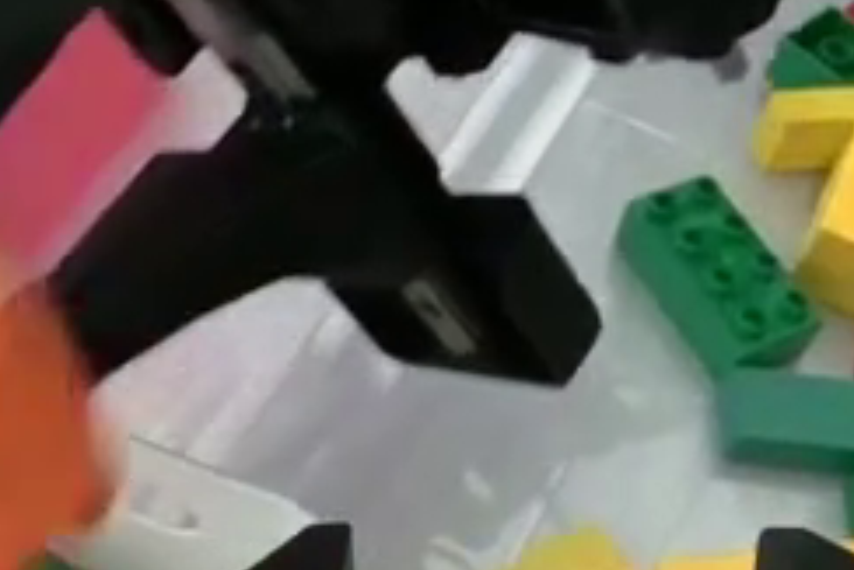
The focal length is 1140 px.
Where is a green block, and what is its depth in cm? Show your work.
Position in the image: (708, 271)
Endpoints: (651, 193), (781, 367)
Size in pixels = sqrt((781 - 651)^2 + (367 - 193)^2) = 217 px
Real size: about 6.8 cm
Depth = focal length * real size / size in pixels = 1140 * 6.8 / 217 = 35.7 cm
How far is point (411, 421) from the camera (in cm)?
33.0
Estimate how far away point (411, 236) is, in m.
0.188
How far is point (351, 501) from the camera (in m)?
0.315
